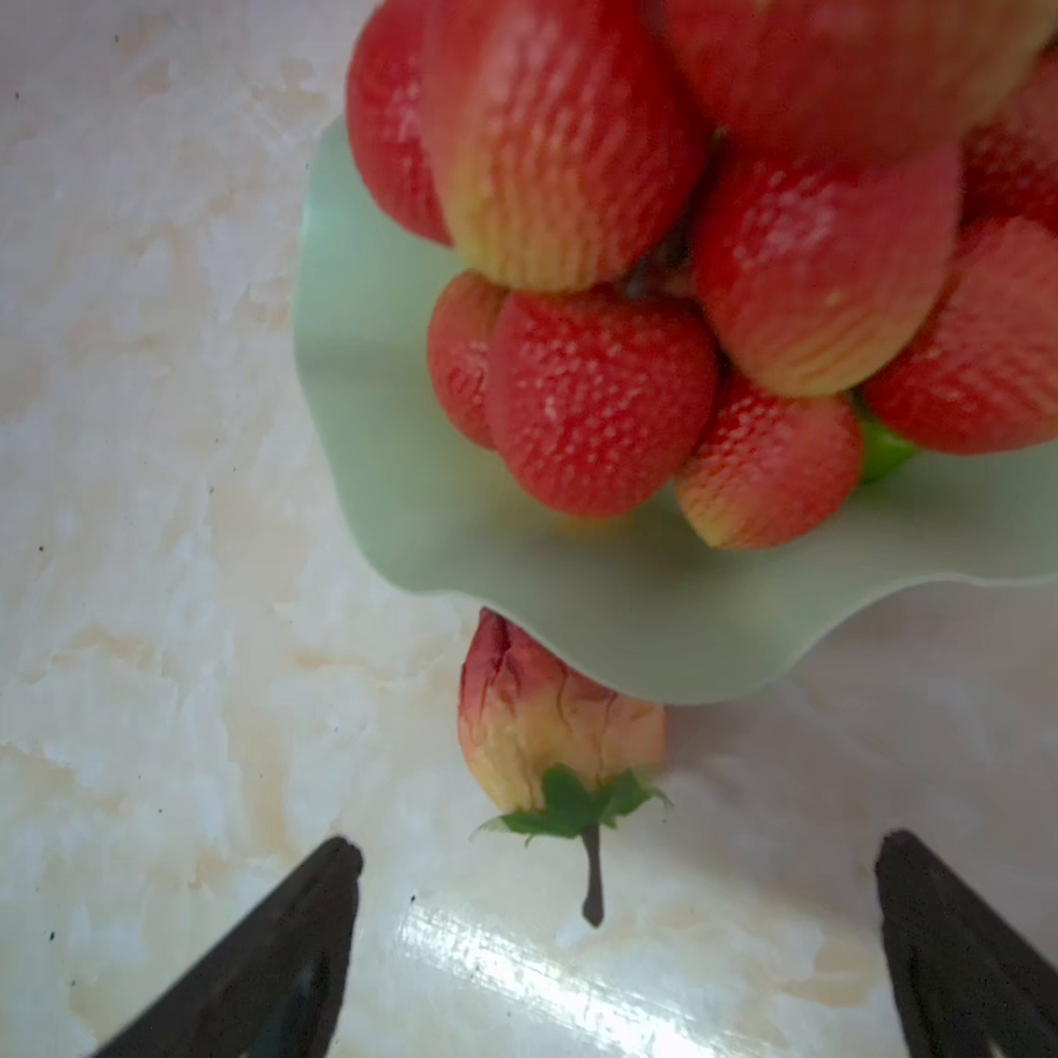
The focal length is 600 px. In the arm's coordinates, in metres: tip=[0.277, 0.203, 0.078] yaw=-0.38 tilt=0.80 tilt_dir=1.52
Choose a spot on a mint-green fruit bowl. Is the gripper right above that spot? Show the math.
Mint-green fruit bowl: at (685, 622)
Where the gripper would land: (691, 802)
Gap right in the image ≈ 0.010 m
Gap up in the image ≈ 0.039 m
Image right, in the arm's axes = (cos(yaw), sin(yaw)) = (cos(-0.38), sin(-0.38)) = (0.929, -0.371)
Image up, in the arm's axes = (-sin(yaw), cos(yaw)) = (0.371, 0.929)
Move = gap right × image right + gap up × image up = 0.010 × (0.929, -0.371) + 0.039 × (0.371, 0.929) = (0.024, 0.033) m
Target = tip + move = (0.277, 0.203) + (0.024, 0.033) = (0.301, 0.236) m
Length of the move = √(0.024² + 0.033²) = 0.041 m
Lined up (within 0.02 m)? 0.041 ≥ 0.02, so no
